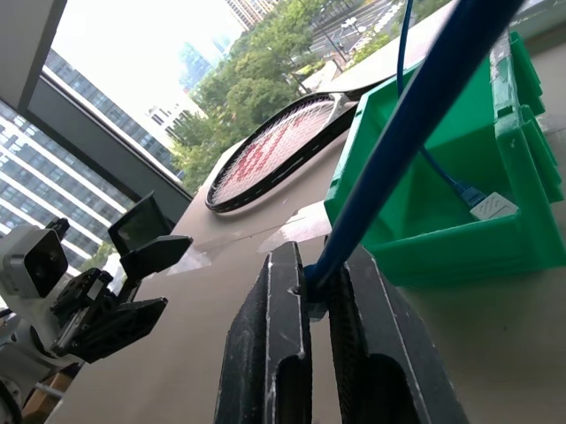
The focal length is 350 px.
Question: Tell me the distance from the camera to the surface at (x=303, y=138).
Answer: 53.5 centimeters

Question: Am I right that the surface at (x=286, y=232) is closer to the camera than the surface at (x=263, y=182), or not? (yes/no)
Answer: Yes

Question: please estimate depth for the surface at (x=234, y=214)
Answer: 57.2 centimeters

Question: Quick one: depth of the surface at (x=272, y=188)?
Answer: 52.8 centimeters

